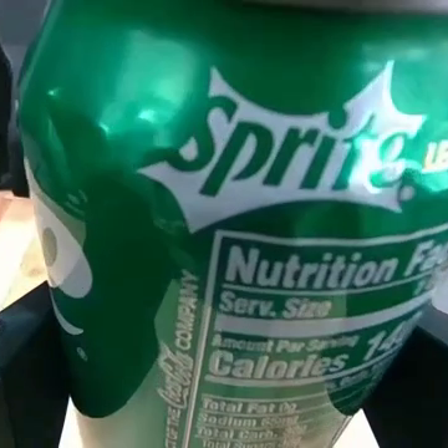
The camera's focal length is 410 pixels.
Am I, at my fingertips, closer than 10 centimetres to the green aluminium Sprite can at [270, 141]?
yep

